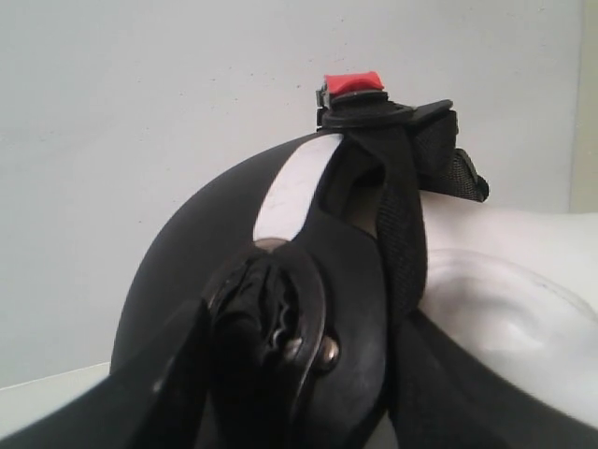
Which of the point at <227, 372> and the point at <476, 367> is the camera farther from? Answer: point at <227, 372>
Checking: how far is the point at <417, 415> from my camera right now, in cm? Just the number. Answer: 9.1
depth of the point at <521, 436>
[cm] Just the number. Answer: 6.2
Guess how far the point at <257, 371> is from the lens. [cm] Just the number. Answer: 9.9
